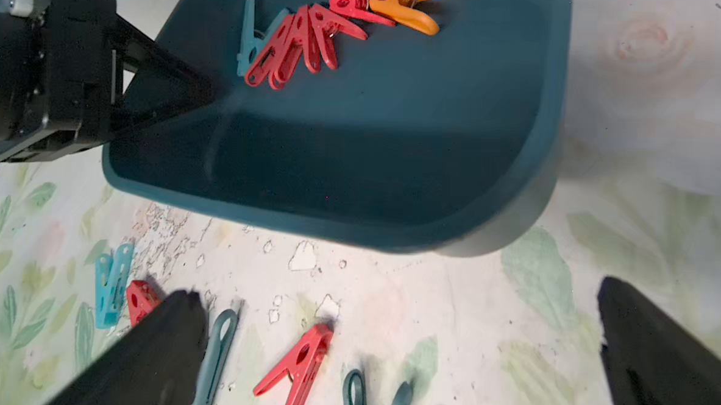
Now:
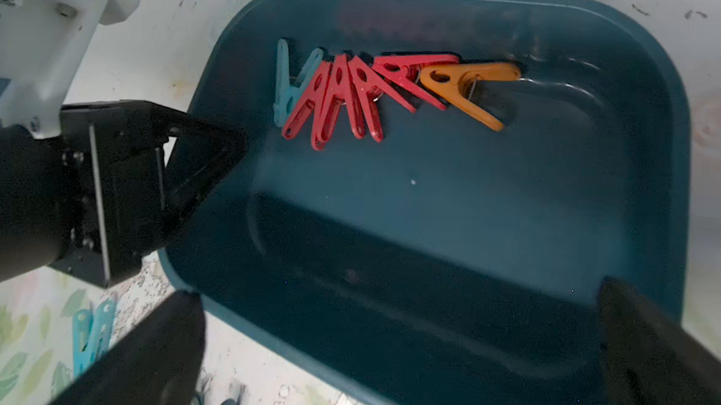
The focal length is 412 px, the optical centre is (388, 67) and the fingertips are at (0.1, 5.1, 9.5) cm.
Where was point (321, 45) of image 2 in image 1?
[288, 5]
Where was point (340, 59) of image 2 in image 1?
[302, 10]
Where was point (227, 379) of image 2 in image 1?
[229, 297]
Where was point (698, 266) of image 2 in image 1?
[620, 156]
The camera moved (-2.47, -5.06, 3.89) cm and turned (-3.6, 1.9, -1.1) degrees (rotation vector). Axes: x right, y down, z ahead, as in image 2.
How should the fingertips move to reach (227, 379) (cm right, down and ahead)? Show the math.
In image 1: (229, 297)
Lens distortion: small
Corrected for the turn = (229, 297) rotated by (3.6, -1.9, 1.1) degrees = (214, 264)
Disparity in y = 264 − 379 = -115 px
Pixels from centre = 264 − 67 = 197 px
Depth = (focal length × move down − pixels from centre × move ahead) ÷ disparity = (412 × (-5.06) − 197 × 3.89) ÷ (-115) = (-2084.72 − 766.33) ÷ (-115) = -2851.05 ÷ (-115) = 24.8 cm
Right of the camera ≈ -9.7 cm
Down from the camera ≈ 17.6 cm
From the fingertips = (right, down, depth) − fingertips = (-9.7, 17.6, 24.8) − (0.1, 5.1, 9.5) = (-9.8, 12.5, 15.3) cm
Is that point where the fingertips would close? no
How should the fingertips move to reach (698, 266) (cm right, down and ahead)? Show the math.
In image 1: (620, 156)
Lens distortion: small
Corrected for the turn = (620, 156) rotated by (3.6, -1.9, 1.1) degrees = (598, 132)
Disparity in y = 132 − 266 = -134 px
Pixels from centre = 132 − 67 = 65 px
Depth = (focal length × move down − pixels from centre × move ahead) ÷ disparity = (412 × (-5.06) − 65 × 3.89) ÷ (-134) = (-2084.72 − 252.85) ÷ (-134) = -2337.57 ÷ (-134) = 17.4 cm
Right of the camera ≈ 13.2 cm
Down from the camera ≈ 7.9 cm
From the fingertips = (right, down, depth) − fingertips = (13.2, 7.9, 17.4) − (0.1, 5.1, 9.5) = (13.1, 2.8, 7.9) cm
Is that point where the fingertips would close? no
